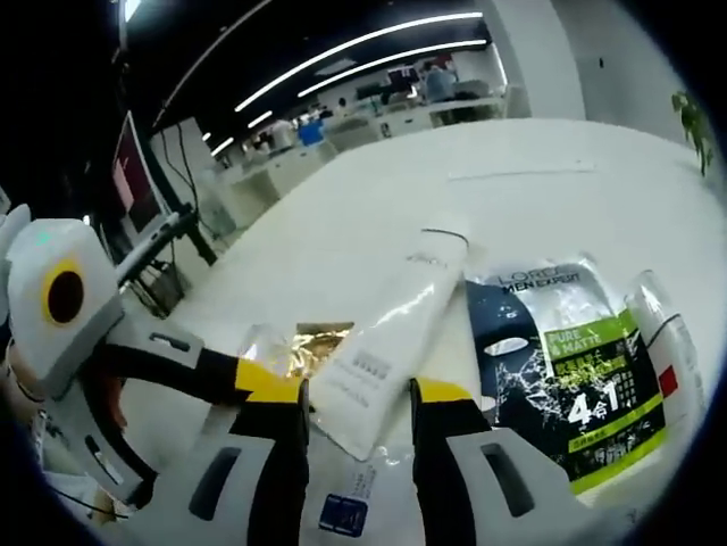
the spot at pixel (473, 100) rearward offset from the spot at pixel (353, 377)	66 inches.
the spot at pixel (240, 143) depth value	154 inches.
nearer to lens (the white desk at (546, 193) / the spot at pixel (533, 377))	The spot at pixel (533, 377).
